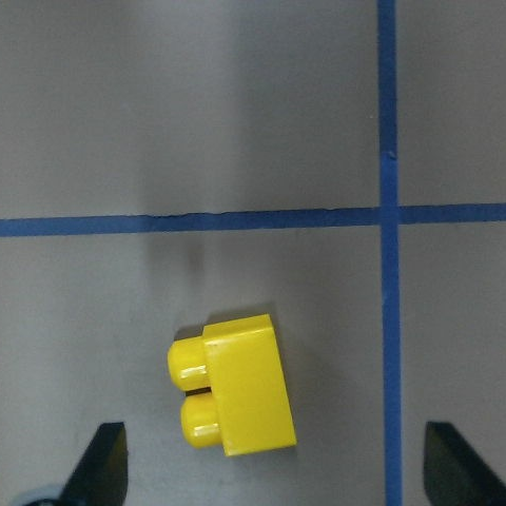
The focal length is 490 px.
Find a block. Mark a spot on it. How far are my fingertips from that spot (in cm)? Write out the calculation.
Where the fingertips would meet: at (278, 430), depth ≈ 16.0 cm
Block: at (236, 385), depth ≈ 24.5 cm
Forward = object depth − fingertip depth = 24.5 − 16.0 = 8.5 cm
Right of the fingertips ≈ -1.5 cm
Down from the fingertips ≈ 0.8 cm
Straight-line distance = √(forward² + right² + down²) = √(8.5² + (-1.5)² + 0.8²) = 8.7 cm
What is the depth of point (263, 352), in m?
0.244
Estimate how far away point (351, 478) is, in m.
0.283
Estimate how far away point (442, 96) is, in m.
0.265
